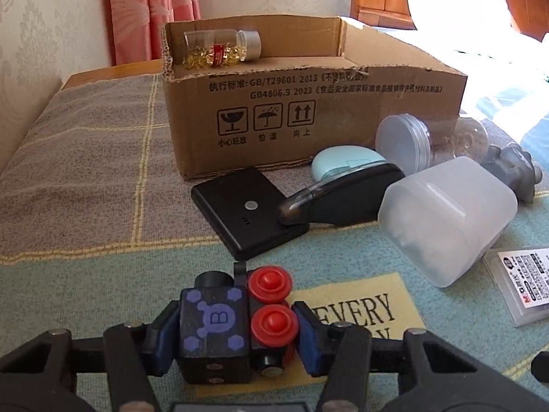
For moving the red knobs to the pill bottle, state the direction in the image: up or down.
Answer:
Up
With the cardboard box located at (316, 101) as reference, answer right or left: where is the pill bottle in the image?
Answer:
Left
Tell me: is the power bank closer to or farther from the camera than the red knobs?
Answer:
Farther
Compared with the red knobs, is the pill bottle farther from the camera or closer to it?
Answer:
Farther
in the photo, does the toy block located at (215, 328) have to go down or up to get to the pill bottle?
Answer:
Up
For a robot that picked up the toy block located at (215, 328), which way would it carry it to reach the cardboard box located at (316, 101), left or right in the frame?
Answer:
Right
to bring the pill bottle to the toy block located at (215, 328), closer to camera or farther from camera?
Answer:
Closer
